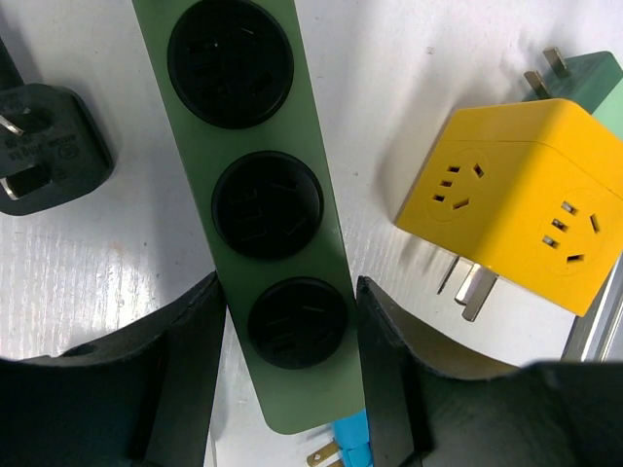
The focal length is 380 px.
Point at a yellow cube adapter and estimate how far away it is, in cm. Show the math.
Position in the image: (518, 192)
Edge pixels: (491, 270), (573, 103)
Size in pixels = √((573 − 491)² + (270 − 103)²) = 186 px
Actual size ≈ 5.7 cm
Distance from the camera = focal length × actual size / size in pixels = 380 × 5.7 / 186 = 11.6 cm
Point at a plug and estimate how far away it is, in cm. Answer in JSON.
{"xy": [54, 158], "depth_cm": 11.5}
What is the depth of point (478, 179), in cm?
13.6
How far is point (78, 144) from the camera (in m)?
0.12
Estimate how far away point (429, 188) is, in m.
0.16
